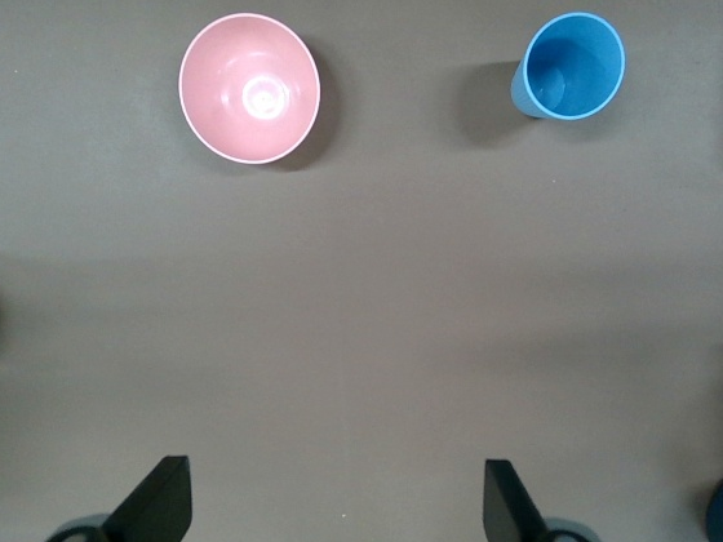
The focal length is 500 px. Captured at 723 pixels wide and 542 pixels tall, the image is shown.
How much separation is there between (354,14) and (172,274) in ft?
1.121

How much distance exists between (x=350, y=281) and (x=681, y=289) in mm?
367

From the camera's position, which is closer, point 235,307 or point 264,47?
point 264,47

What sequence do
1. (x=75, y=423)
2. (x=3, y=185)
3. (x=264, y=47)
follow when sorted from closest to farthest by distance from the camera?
(x=264, y=47) < (x=3, y=185) < (x=75, y=423)

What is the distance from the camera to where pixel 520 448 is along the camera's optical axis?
0.587 meters

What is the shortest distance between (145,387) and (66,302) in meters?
0.135

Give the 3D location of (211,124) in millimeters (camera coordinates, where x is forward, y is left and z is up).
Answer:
(510, 151, 147)

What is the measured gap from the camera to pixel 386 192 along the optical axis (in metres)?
0.543

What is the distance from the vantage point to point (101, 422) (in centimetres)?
61.7

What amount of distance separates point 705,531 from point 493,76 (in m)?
0.602

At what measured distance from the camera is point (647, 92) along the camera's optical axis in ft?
1.660

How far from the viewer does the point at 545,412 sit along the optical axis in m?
0.576

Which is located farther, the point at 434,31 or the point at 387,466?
the point at 387,466

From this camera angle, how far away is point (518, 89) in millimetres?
458

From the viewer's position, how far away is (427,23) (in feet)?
1.670

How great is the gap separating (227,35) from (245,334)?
1.032 ft

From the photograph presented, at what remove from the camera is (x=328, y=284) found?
0.565 meters

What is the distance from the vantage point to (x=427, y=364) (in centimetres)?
57.5

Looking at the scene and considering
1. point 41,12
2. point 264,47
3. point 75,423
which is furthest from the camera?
point 75,423

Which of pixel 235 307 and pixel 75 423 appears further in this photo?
pixel 75 423

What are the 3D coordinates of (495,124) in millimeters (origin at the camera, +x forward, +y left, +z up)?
(522, -140, 153)

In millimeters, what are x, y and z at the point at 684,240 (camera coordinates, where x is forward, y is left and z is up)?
(530, -351, 33)

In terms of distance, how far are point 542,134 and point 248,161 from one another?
0.303 metres
